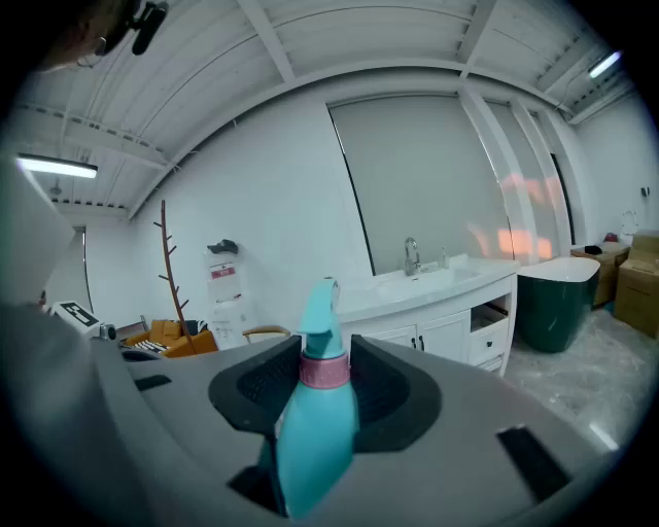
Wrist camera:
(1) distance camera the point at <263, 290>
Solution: 1266 millimetres.
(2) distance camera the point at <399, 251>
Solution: 1220 millimetres.
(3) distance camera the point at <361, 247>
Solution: 1120 millimetres.
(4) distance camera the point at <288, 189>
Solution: 1191 millimetres.
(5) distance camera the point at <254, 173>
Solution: 1238 millimetres.
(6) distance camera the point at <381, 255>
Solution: 1243 millimetres.
